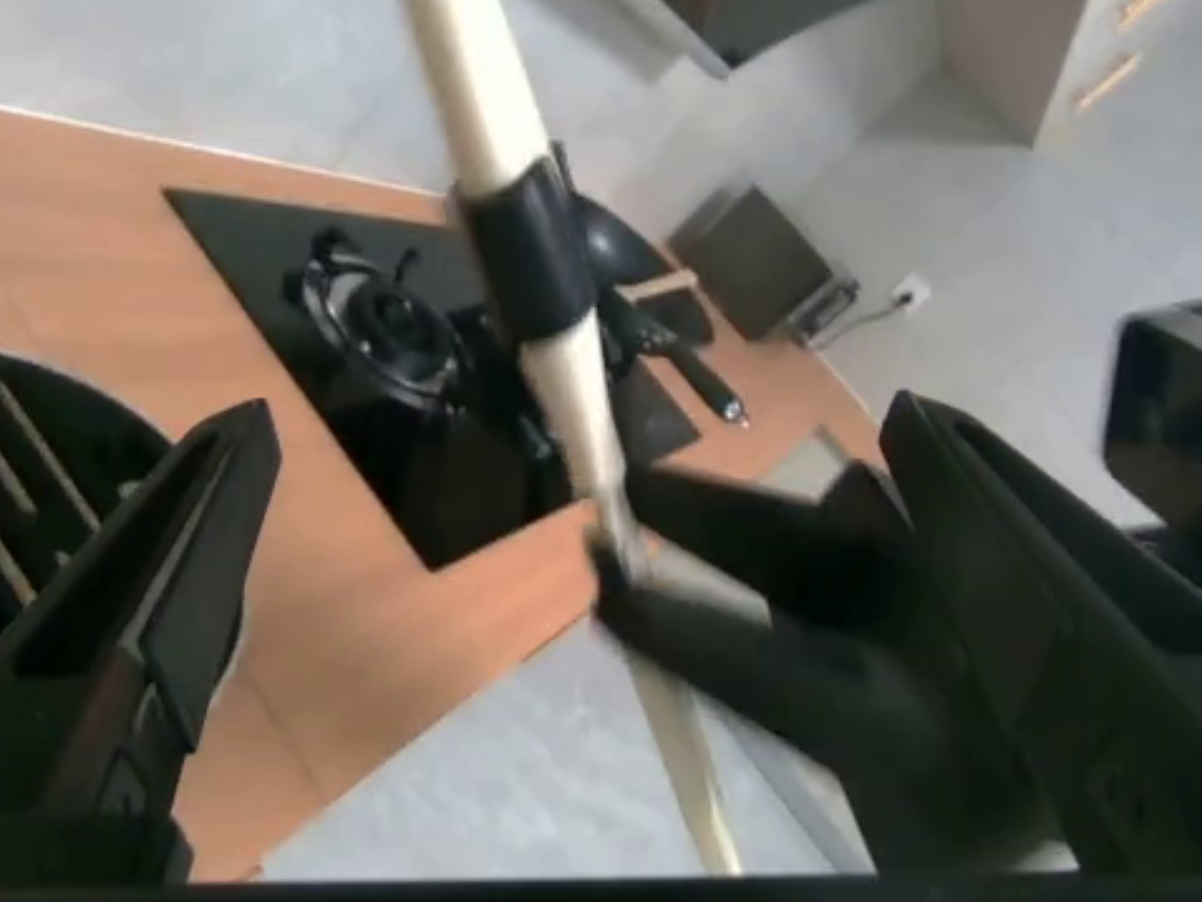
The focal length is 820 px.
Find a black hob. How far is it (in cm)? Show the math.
Position in the image: (356, 285)
Edges: (306, 207), (529, 522)
Size in pixels = √((529 − 306)² + (522 − 207)²) = 386 px
Real size ≈ 39.3 cm
Depth = focal length × real size / size in pixels = 820 × 39.3 / 386 = 83.5 cm
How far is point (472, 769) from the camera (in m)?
1.616
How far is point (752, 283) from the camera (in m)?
1.637
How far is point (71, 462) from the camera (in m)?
0.247
